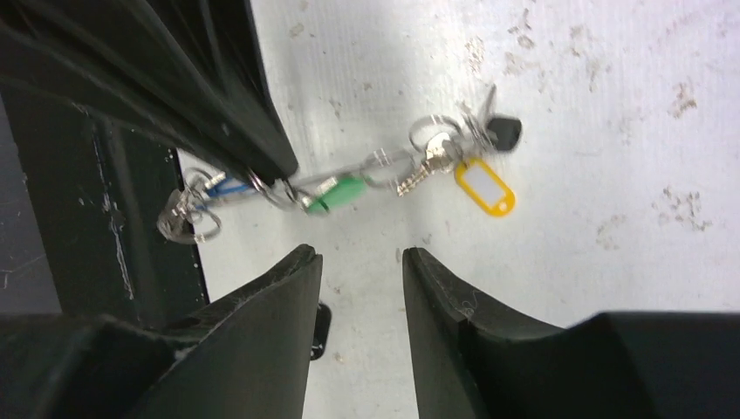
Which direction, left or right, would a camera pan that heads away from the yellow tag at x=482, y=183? Left.
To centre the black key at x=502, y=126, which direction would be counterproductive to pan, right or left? Left.
